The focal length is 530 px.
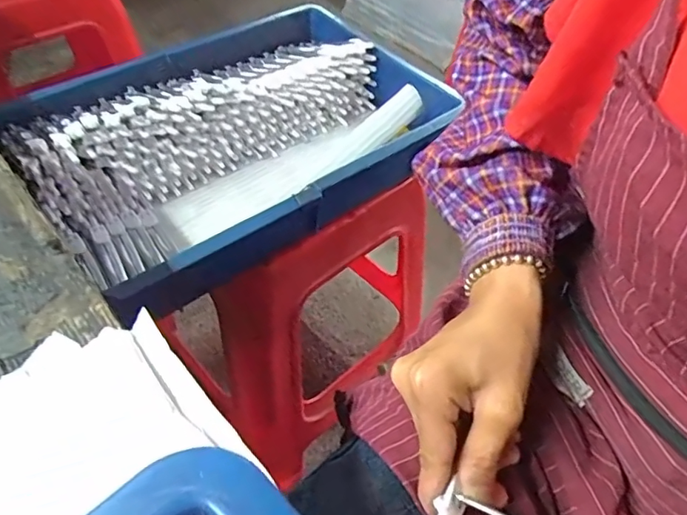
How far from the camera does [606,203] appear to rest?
26.6 centimetres

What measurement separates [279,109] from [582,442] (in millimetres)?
441

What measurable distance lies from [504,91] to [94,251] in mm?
382

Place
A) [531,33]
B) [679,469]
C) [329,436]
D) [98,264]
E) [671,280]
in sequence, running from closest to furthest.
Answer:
[671,280] → [679,469] → [531,33] → [98,264] → [329,436]

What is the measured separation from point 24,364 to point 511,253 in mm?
262

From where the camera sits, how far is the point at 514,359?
276 millimetres

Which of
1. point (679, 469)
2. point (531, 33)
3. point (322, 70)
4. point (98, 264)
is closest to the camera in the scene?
point (679, 469)

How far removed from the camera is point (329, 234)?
1.808 ft

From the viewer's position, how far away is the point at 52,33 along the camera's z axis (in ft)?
2.774

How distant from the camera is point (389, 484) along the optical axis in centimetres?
29.0

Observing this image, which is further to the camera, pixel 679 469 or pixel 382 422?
pixel 382 422

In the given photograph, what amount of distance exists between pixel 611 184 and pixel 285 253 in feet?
1.043

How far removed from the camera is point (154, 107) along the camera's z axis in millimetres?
504

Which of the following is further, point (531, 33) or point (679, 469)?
point (531, 33)

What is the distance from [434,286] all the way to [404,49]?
83.4 cm

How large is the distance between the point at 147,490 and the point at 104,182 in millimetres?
427

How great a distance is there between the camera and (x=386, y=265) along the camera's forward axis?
2.761 ft

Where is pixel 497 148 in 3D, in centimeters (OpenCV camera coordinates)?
(9.8, -6.9, 33.3)

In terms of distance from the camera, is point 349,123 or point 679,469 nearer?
point 679,469

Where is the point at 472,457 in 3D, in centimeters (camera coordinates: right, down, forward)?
(6.8, 10.6, 27.5)

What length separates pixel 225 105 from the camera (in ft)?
1.783

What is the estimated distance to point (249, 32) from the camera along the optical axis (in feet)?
2.114

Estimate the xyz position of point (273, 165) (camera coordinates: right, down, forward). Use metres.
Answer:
(-0.078, -0.103, 0.590)
